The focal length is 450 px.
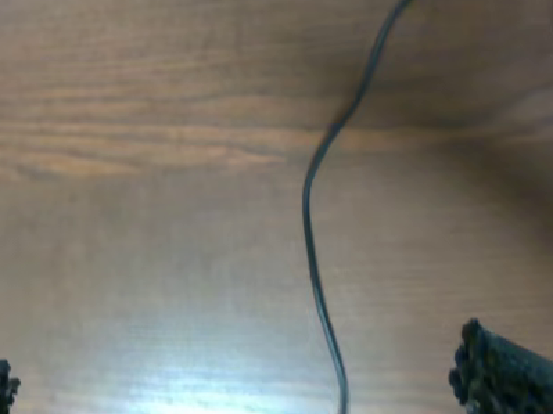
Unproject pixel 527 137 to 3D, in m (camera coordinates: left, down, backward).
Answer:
(-0.166, -0.046, -0.326)

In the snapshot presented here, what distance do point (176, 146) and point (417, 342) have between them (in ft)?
0.705

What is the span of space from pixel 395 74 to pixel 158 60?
175mm

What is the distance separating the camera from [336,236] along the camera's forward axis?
31.9 centimetres

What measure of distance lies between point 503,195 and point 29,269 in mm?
341

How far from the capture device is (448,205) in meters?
0.320

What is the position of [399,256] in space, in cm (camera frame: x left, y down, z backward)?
(-8.1, 3.4, -31.6)

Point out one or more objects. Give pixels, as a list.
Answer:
- long thin black charger cable [308, 231]

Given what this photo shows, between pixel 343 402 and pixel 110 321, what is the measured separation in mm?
171

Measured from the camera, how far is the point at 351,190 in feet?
1.059

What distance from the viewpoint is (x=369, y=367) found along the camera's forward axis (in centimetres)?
30.7

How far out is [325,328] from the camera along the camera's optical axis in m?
0.309

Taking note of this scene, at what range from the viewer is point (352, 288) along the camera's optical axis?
31.4 centimetres

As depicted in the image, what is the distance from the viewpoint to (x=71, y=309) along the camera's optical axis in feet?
1.032

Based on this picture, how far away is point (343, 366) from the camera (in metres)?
0.307

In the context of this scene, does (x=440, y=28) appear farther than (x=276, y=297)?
Yes
